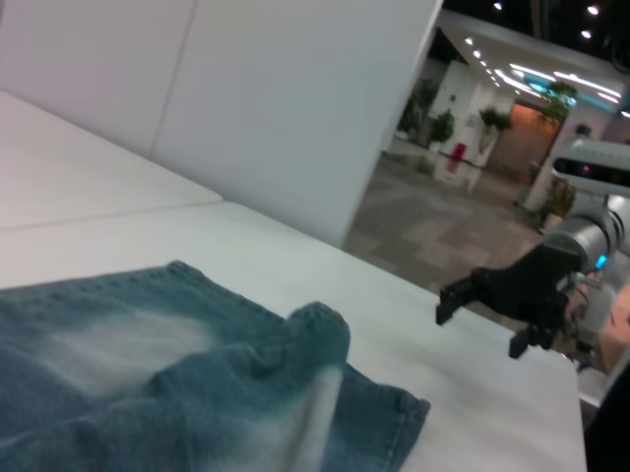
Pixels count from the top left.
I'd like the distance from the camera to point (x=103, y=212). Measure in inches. That's 29.0 inches.
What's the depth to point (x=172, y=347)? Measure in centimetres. I'd say 48.0 centimetres.
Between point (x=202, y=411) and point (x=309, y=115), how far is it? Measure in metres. The distance is about 0.675 metres.
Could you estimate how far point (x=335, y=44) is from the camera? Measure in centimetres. Looks like 94.2 centimetres.
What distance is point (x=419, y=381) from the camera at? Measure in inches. Looks like 23.0 inches.
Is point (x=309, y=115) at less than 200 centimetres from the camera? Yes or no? Yes.
